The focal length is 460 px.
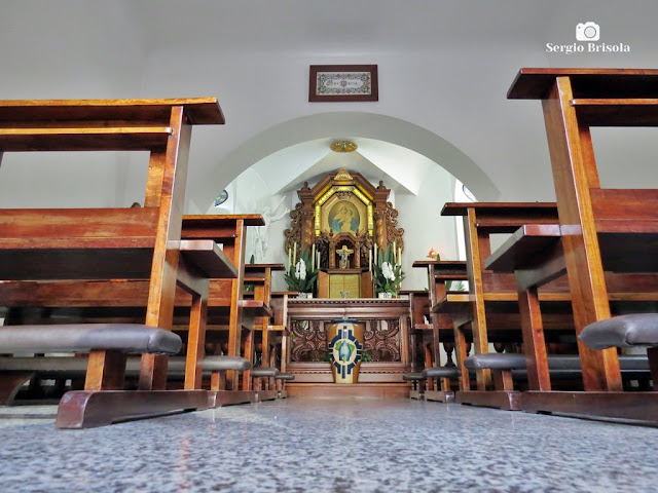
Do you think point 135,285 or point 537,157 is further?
point 537,157

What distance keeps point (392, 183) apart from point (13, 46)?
7.03 m

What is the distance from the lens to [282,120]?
3.95 meters

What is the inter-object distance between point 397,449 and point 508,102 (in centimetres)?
390

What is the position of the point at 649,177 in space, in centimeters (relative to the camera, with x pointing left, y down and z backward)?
(-249, -54, -356)

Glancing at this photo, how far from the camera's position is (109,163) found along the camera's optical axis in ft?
11.3

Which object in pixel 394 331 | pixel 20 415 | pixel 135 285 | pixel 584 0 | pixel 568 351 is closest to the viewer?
pixel 20 415

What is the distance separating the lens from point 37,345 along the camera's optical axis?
932mm

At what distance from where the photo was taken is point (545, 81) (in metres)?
1.36

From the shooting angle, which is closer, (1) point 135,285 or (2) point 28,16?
(1) point 135,285

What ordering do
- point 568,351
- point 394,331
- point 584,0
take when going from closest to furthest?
point 568,351 → point 584,0 → point 394,331

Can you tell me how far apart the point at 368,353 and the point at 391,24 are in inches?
121

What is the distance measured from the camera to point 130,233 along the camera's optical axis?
1301mm

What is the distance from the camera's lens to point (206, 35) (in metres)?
4.02

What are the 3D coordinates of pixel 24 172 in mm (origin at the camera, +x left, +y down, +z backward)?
(1770, -433, -2658)

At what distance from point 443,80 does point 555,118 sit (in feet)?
9.72

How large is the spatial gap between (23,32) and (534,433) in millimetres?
3220

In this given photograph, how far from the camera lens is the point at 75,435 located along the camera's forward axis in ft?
2.33

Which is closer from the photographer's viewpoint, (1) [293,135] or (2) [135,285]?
(2) [135,285]

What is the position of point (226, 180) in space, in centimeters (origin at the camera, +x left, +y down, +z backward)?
(91, -59, -406)

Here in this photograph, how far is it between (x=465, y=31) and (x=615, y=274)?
2951 millimetres

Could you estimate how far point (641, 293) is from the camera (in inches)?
69.1

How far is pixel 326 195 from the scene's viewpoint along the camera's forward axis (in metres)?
8.65
